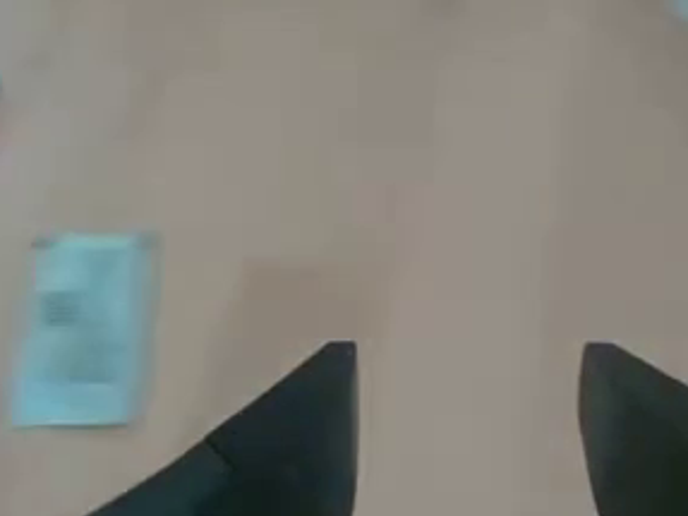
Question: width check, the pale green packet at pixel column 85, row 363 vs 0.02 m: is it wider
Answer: Yes

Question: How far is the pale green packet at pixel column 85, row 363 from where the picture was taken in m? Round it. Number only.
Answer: 0.22

